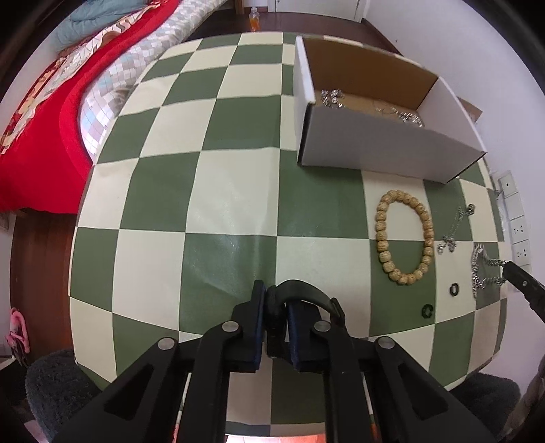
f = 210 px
From the camera's viewpoint, the closer of the point at <274, 81> and the point at <168, 206> is the point at <168, 206>.
From the camera's viewpoint, the closer of the point at <181, 353> and the point at <347, 267> is the point at <181, 353>.
From the camera's viewpoint, the closer of the point at <317, 381> and the point at <398, 205> is the point at <317, 381>.
The direct distance between the point at <162, 234> and the point at <398, 205> works out to 0.215m.
The scene depth at the point at <162, 234> is 0.161m.
In the real scene, the point at <274, 81> and the point at <168, 206> are separated by 0.193m, point to point.
